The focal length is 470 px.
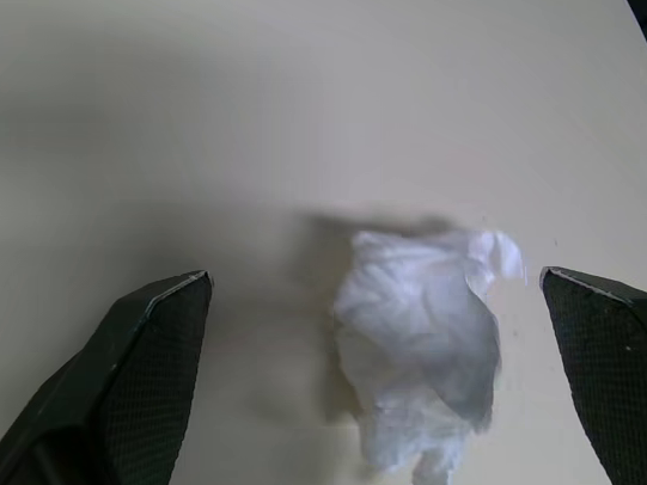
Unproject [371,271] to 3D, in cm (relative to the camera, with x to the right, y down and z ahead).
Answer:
(1.0, 0.6, 9.7)

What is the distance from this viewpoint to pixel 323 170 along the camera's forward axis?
127mm

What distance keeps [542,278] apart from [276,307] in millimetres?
58

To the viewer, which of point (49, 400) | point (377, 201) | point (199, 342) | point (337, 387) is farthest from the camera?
point (377, 201)

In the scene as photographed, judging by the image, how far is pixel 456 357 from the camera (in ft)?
0.303

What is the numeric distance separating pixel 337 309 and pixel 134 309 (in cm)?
4.6

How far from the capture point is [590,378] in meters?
0.082

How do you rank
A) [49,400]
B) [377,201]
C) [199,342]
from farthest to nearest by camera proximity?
1. [377,201]
2. [199,342]
3. [49,400]

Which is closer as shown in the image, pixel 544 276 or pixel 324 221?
pixel 544 276

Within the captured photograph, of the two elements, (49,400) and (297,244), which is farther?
(297,244)

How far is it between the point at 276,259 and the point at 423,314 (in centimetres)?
3.8

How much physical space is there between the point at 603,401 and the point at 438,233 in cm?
6.5

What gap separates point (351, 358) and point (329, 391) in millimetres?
13

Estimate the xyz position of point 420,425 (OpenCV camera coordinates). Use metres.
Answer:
(0.020, 0.037, 0.094)

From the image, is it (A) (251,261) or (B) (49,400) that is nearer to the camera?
(B) (49,400)

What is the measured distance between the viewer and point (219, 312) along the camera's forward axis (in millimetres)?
103

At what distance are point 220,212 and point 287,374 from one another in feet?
0.133

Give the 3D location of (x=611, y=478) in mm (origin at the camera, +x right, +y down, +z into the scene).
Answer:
(47, 39, 75)

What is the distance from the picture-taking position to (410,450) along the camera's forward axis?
98 mm

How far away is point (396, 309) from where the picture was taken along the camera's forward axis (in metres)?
0.095

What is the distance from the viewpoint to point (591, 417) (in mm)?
81

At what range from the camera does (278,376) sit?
104 millimetres

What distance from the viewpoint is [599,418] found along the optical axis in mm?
79
